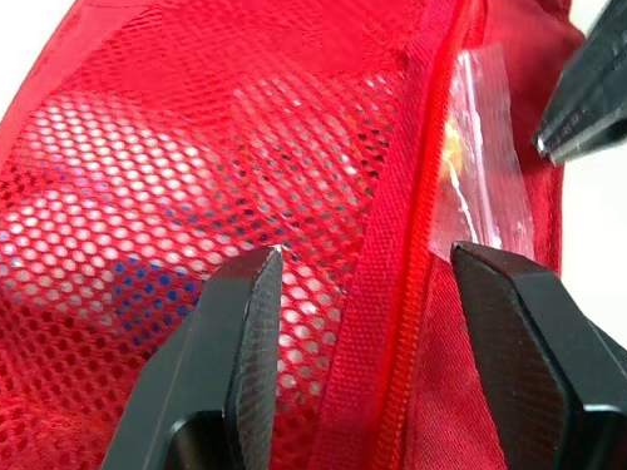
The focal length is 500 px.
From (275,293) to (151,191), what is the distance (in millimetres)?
58

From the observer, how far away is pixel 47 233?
124 millimetres

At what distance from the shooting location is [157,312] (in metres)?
0.109

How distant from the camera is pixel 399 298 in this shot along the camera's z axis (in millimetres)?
107

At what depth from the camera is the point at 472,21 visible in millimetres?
145

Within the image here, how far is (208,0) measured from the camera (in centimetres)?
16.1

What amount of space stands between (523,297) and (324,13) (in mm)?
115

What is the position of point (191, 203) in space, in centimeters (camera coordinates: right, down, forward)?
(-3.0, -0.8, 12.1)

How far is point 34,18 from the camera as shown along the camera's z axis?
0.594 ft

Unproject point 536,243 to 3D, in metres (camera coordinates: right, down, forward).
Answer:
(0.059, 0.002, 0.128)

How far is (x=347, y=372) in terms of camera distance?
0.101m

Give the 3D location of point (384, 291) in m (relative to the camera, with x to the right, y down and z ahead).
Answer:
(0.015, 0.012, 0.108)

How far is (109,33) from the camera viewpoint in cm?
16.1

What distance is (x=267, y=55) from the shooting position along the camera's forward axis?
145 mm

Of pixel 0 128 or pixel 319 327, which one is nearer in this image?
pixel 319 327

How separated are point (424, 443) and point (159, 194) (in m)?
0.084

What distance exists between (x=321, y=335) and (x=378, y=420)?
21 millimetres

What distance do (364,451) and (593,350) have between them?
4.9 centimetres

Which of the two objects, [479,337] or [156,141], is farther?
[156,141]

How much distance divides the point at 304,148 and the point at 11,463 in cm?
9.4
